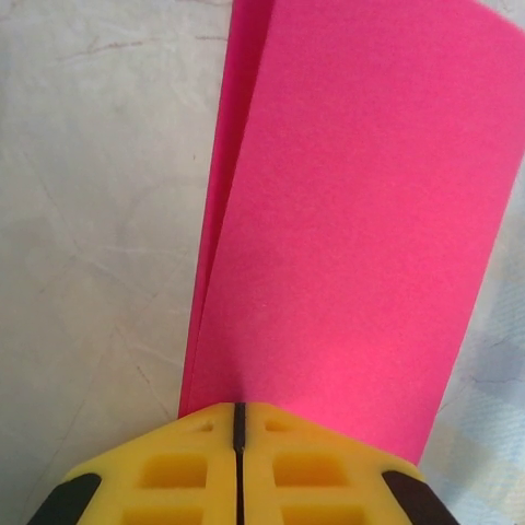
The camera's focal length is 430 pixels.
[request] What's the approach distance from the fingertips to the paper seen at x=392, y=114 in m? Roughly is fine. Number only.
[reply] 0.03
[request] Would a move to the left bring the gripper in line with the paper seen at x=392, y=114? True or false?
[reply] false
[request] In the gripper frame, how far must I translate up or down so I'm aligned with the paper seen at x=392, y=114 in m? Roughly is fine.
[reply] up: 0.06
